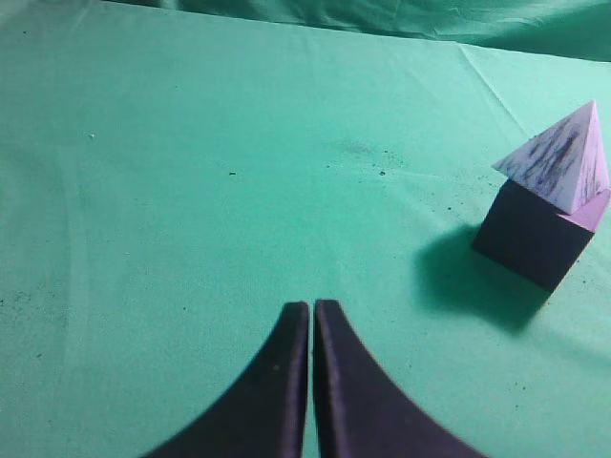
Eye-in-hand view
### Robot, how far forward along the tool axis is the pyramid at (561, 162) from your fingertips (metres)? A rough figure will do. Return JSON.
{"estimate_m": 0.19}

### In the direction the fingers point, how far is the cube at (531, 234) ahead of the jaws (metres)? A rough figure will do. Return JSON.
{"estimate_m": 0.19}

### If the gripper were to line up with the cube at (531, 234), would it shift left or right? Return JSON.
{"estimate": "right"}

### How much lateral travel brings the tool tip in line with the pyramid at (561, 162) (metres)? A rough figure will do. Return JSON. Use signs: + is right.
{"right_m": 0.16}

